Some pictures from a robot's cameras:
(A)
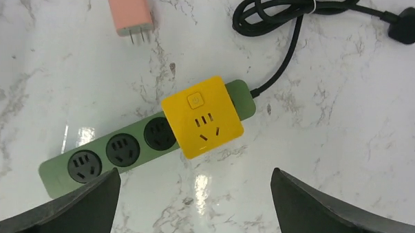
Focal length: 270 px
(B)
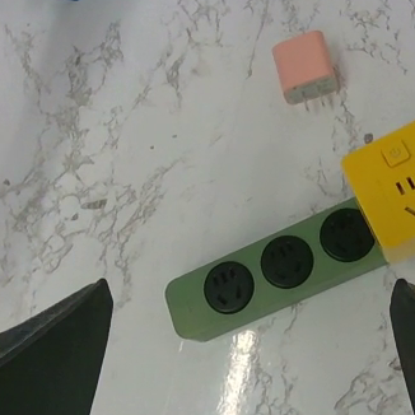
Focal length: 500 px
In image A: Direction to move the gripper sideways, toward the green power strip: left.
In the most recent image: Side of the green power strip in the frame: right.
